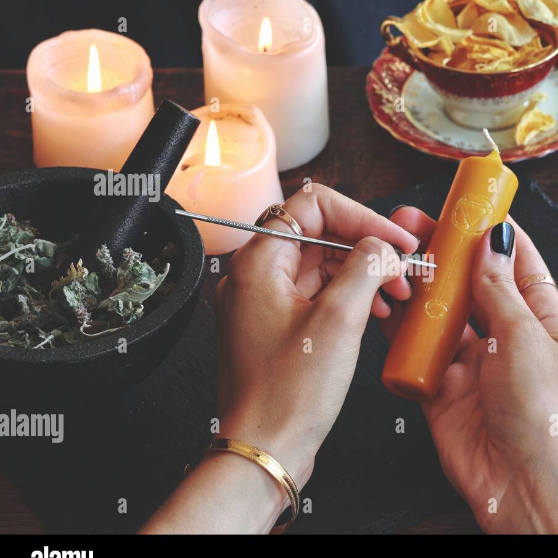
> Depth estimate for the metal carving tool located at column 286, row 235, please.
About 64.2 cm
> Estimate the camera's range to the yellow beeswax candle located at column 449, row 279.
About 64.4 cm
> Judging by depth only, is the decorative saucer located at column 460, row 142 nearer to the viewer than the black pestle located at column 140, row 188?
No
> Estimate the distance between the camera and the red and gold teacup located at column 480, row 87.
About 77.7 cm
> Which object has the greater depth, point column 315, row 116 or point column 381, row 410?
Point column 315, row 116
